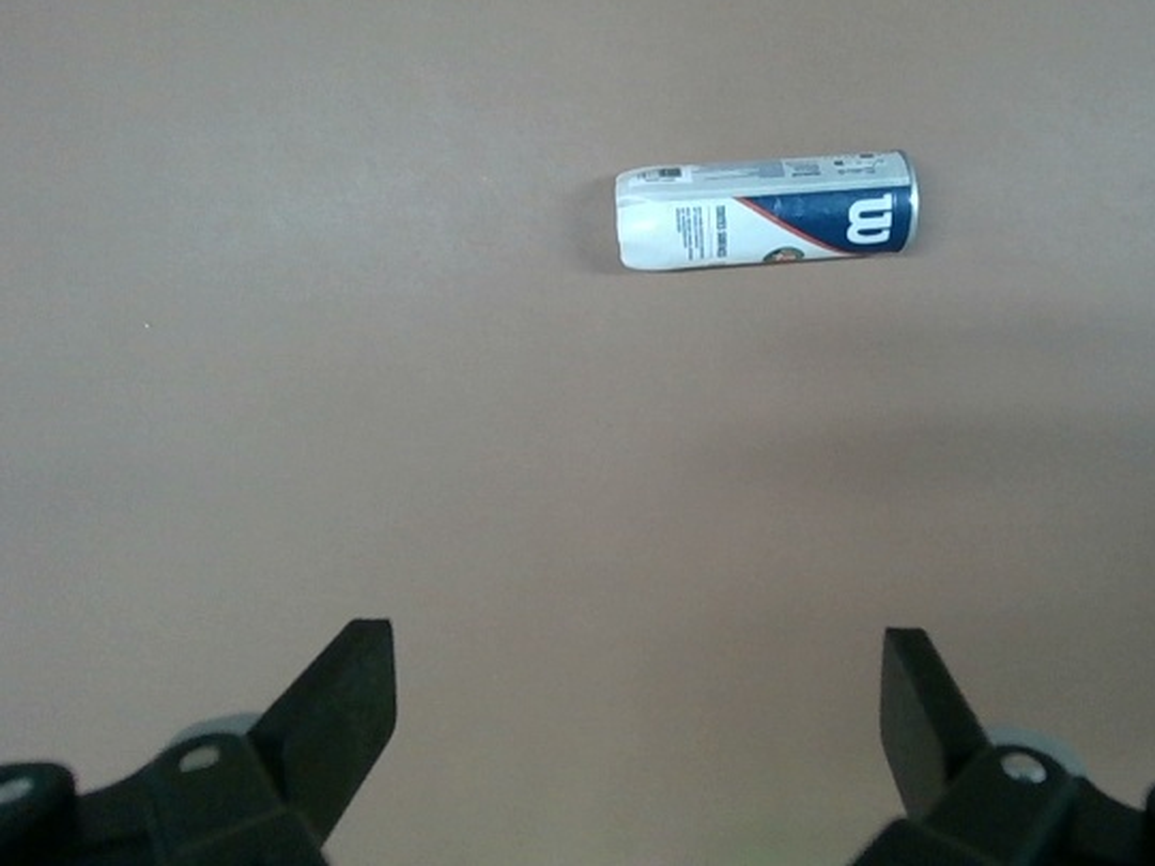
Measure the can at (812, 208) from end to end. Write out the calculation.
Physical size ≈ 21.3 cm
Edges: (616, 221), (919, 201)
Apparent size = √((919 - 616)² + (221 - 201)²) = 304 px
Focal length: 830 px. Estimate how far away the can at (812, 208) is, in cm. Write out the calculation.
Distance from the camera = focal length × physical size / apparent size = 830 × 21.3 / 304 = 58.2 cm
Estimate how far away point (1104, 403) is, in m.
0.680
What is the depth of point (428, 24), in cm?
61.8
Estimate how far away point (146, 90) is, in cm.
61.6
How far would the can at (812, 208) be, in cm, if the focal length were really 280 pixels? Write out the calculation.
Distance from the camera = focal length × physical size / apparent size = 280 × 21.3 / 304 = 19.6 cm
